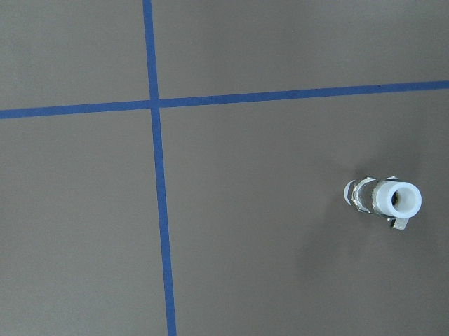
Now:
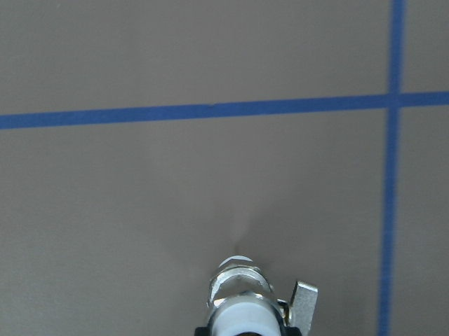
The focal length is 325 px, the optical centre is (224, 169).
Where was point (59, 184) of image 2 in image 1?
[285, 136]
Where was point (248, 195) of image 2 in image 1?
[402, 142]
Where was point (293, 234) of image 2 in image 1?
[431, 168]
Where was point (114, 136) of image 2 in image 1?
[320, 105]
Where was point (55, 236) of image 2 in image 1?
[280, 171]
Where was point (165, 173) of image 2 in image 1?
[351, 128]
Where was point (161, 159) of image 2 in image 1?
[349, 119]
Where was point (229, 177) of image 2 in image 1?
[390, 130]
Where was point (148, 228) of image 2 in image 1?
[340, 164]
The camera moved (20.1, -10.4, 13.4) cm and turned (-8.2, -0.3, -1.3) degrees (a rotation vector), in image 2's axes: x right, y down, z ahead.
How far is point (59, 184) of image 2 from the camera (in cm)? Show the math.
Same point in image 1: (285, 136)
Lens distortion: small
With the camera's turn undone = (285, 136) rotated by (8.2, 0.3, 1.3) degrees = (290, 89)
Shift in x = 290 - 59 = 231 px
Pixels from centre = 290 - 224 = 66 px
Depth = (focal length * move right - pixels from centre * move ahead) / shift = (325 * 20.1 - 66 * 13.4) / 231 = (6532.5 - 884.4) / 231 = 5648.1 / 231 = 24.5 cm
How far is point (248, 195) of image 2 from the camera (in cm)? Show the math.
Same point in image 1: (402, 142)
Lens distortion: small
With the camera's turn undone = (402, 142) rotated by (8.2, 0.3, 1.3) degrees = (409, 98)
Shift in x = 409 - 248 = 161 px
Pixels from centre = 409 - 224 = 185 px
Depth = (focal length * move right - pixels from centre * move ahead) / shift = (325 * 20.1 - 185 * 13.4) / 161 = (6532.5 - 2479) / 161 = 4053.5 / 161 = 25.2 cm
